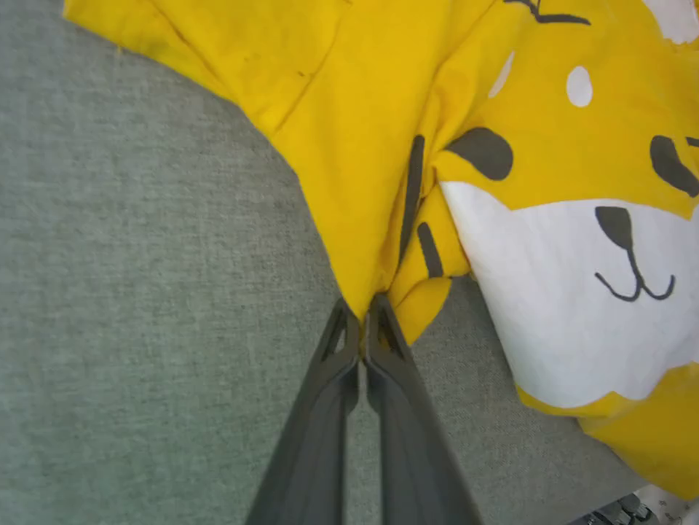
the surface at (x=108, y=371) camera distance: 4 inches
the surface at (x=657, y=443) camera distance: 6 inches
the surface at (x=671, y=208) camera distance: 6 inches
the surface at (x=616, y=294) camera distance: 5 inches
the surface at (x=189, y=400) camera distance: 5 inches
